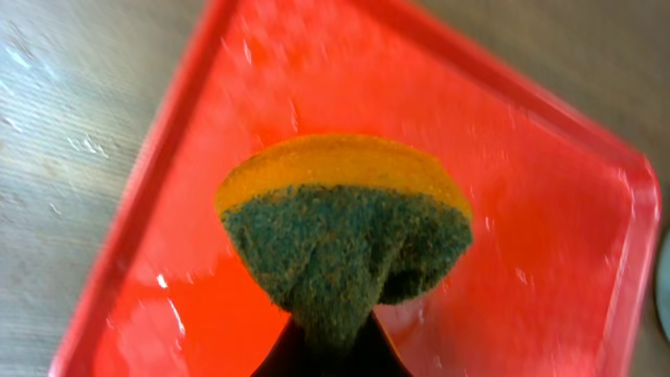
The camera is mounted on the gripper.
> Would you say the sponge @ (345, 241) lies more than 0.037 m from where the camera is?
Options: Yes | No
Yes
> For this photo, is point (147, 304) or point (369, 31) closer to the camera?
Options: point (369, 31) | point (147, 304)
point (147, 304)
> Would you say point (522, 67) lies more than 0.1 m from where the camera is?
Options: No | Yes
Yes
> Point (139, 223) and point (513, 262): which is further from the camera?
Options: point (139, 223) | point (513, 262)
point (513, 262)
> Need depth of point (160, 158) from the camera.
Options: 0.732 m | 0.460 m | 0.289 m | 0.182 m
0.182 m
